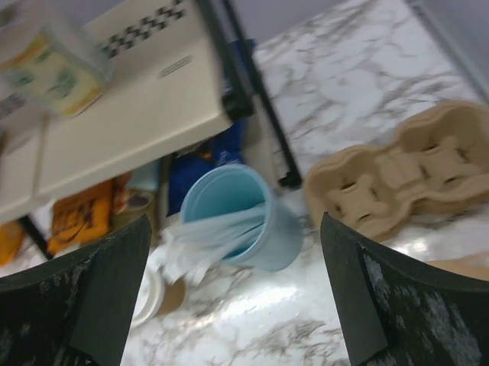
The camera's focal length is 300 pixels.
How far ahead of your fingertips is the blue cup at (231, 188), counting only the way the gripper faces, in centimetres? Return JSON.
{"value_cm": 15.7}
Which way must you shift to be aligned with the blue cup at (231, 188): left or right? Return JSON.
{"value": "left"}
